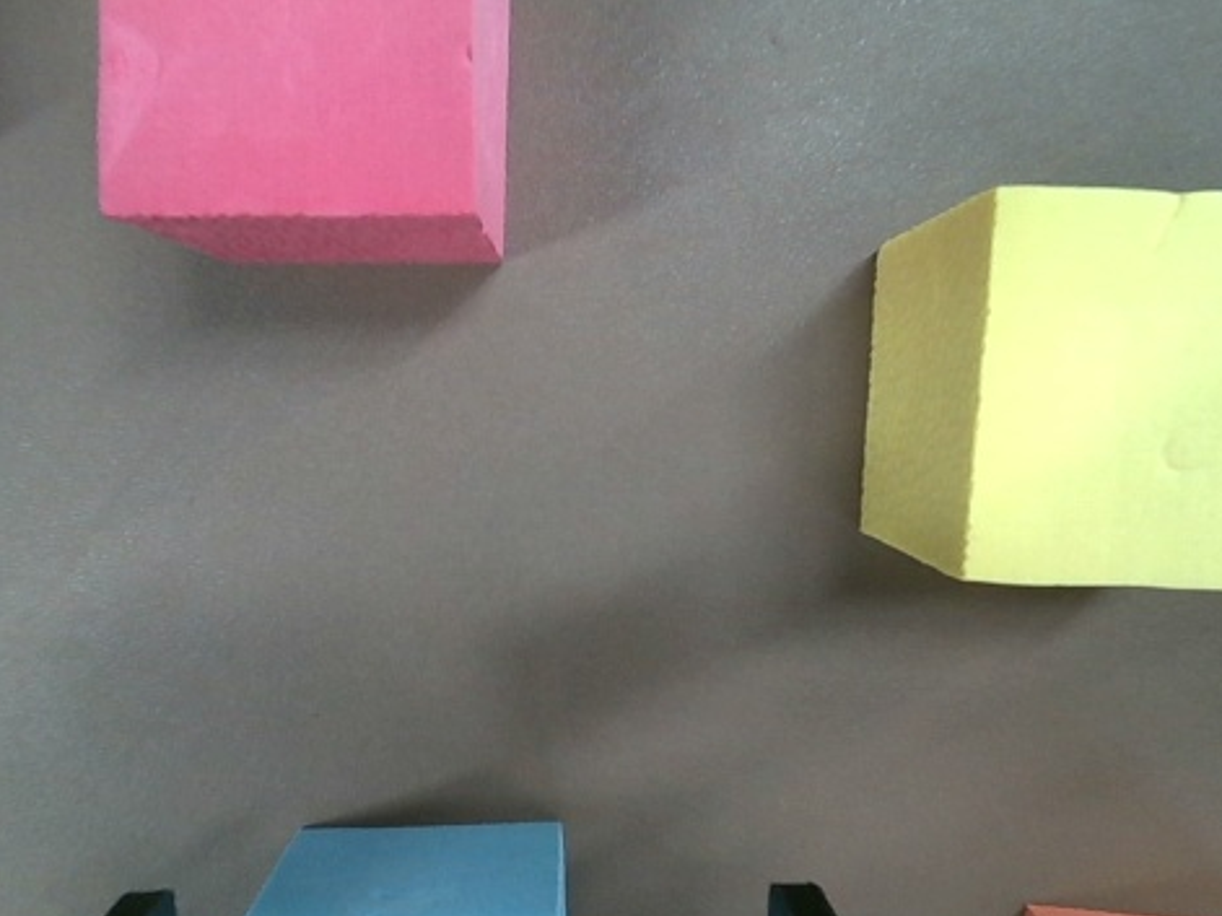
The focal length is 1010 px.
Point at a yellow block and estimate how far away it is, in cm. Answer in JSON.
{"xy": [1119, 372], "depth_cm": 15.1}
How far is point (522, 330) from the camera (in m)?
0.211
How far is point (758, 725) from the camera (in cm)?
22.1
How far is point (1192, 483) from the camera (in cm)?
15.3
